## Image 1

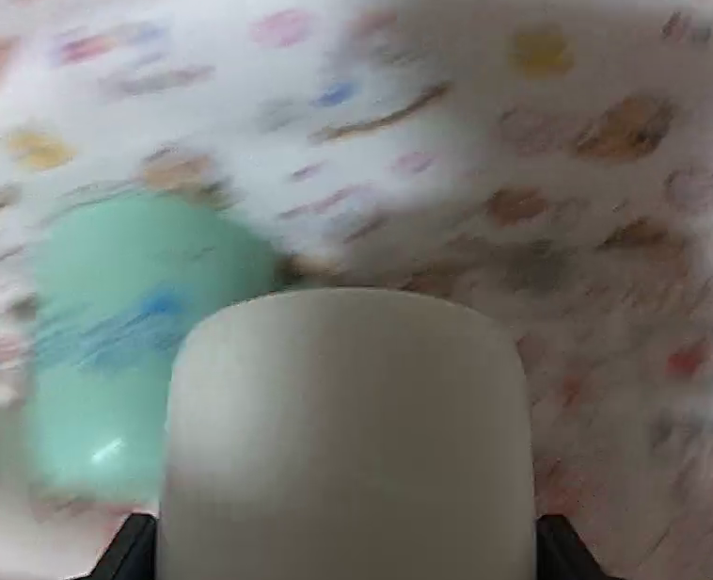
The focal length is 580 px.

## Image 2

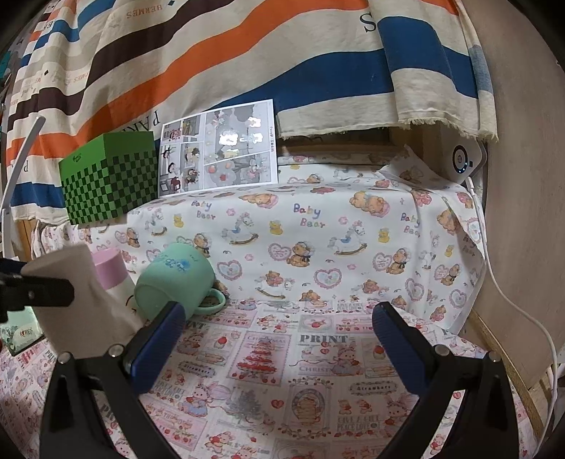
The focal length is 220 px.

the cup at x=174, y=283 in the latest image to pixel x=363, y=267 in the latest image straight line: 22.9 centimeters
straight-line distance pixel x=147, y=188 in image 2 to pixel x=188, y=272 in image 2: 19.8 centimeters
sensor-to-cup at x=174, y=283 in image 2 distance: 22.4 centimeters
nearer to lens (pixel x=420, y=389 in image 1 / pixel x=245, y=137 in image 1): pixel x=420, y=389 in image 1
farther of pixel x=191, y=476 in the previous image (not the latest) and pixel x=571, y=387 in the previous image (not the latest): pixel x=571, y=387 in the previous image (not the latest)
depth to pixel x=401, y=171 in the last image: 30.1 centimeters
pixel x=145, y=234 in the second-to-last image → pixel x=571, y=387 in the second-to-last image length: 16.3 centimeters
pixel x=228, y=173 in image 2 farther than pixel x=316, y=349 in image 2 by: 14.1 centimeters
